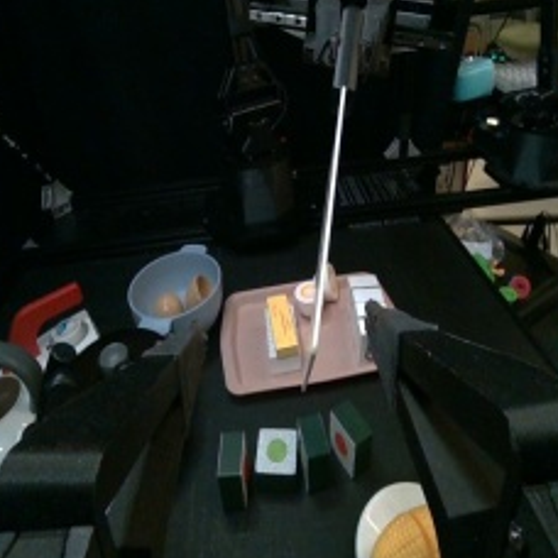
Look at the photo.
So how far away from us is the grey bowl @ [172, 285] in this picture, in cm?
56.5 centimetres
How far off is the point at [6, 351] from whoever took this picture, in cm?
32.7 centimetres
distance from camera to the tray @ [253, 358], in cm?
47.5 centimetres
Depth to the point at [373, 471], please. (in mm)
369 millimetres
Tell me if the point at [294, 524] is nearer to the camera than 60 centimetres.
yes
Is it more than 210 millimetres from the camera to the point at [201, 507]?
yes
